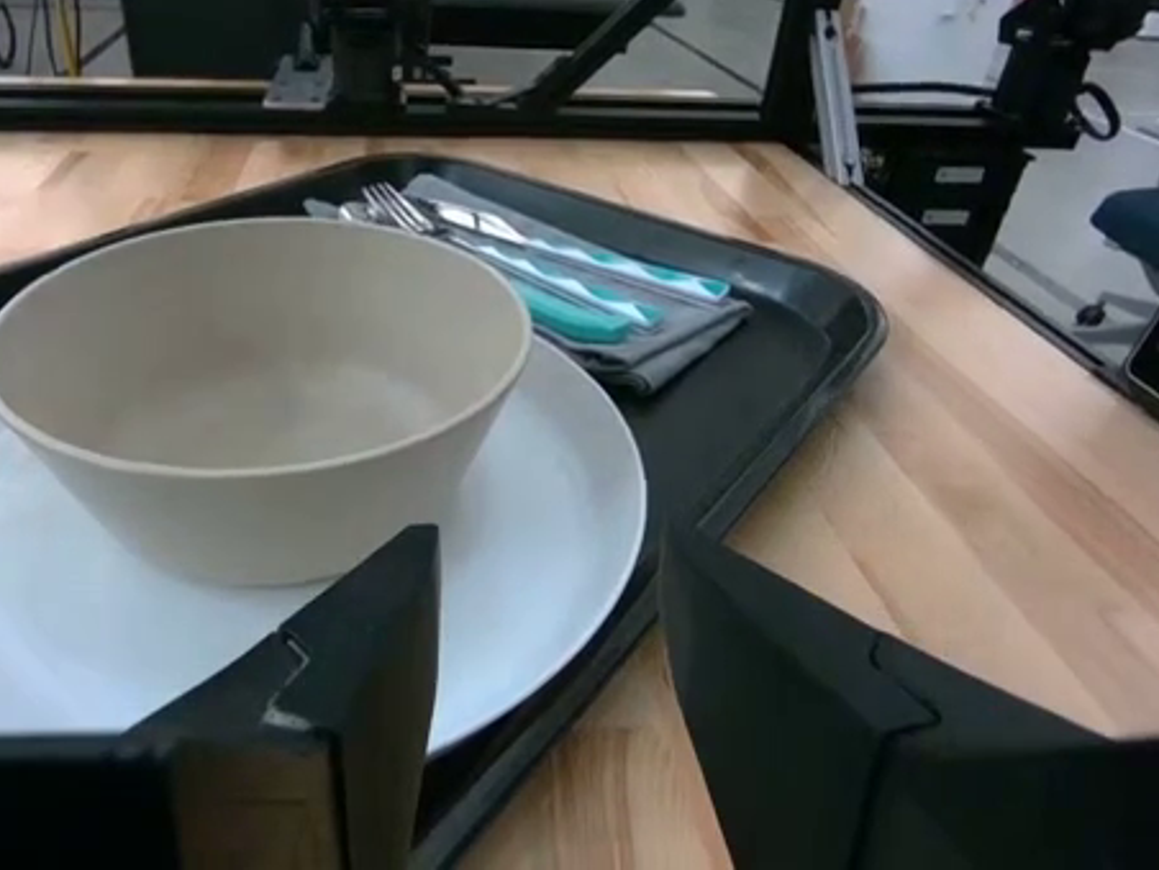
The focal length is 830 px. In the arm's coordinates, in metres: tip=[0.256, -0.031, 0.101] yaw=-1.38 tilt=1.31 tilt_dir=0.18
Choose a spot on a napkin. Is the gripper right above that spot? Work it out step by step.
Napkin: at (675, 345)
Where the gripper would land: below the picture
Gap right in the picture ~ 0.087 m
Gap up in the picture ~ 0.259 m
Picture right, in the arm's axes = (cos(yaw), sin(yaw)) = (cos(-1.38), sin(-1.38)) = (0.190, -0.982)
Picture up, in the arm's axes = (-sin(yaw), cos(yaw)) = (0.982, 0.190)
Move = gap right * picture right + gap up * picture up = 0.087 * (0.190, -0.982) + 0.259 * (0.982, 0.190) = (0.271, -0.036) m
Target = tip + move = (0.256, -0.031) + (0.271, -0.036) = (0.527, -0.067) m
Length of the move = sqrt(0.271**2 + (-0.036)**2) = 0.273 m
Lined up (within 0.02 m)? 0.273 >= 0.02, so no
